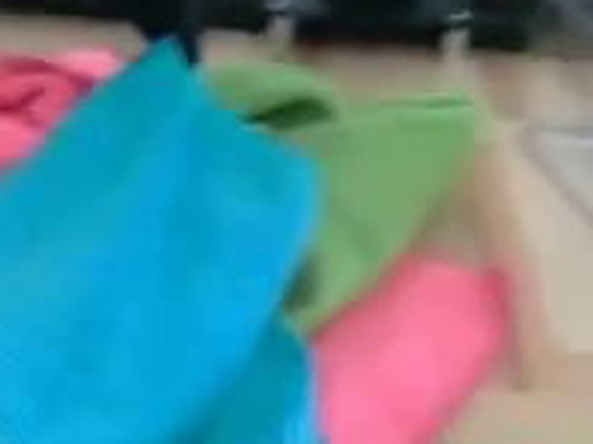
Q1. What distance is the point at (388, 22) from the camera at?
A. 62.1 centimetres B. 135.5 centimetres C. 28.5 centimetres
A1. A

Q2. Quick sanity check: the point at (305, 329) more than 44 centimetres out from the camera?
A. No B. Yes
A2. A

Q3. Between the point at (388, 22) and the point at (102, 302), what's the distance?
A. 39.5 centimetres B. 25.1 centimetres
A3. A

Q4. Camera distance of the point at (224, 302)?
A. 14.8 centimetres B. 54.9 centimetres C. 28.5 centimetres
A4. C

